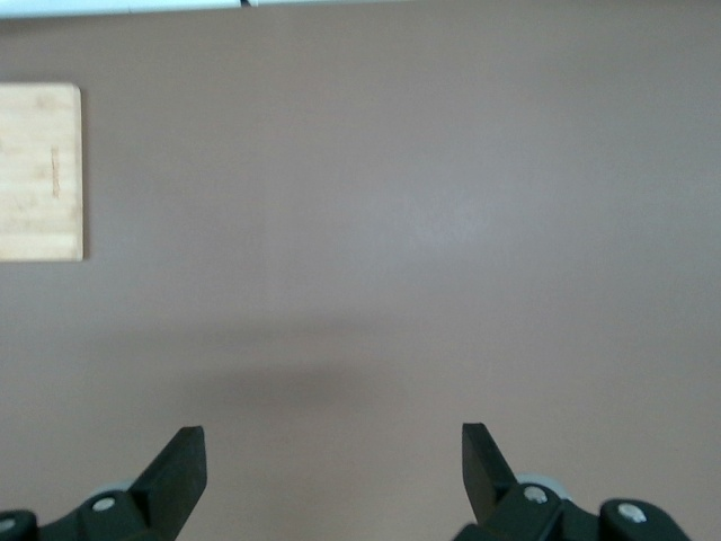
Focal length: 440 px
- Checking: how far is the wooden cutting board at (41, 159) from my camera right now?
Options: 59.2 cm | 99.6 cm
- 59.2 cm
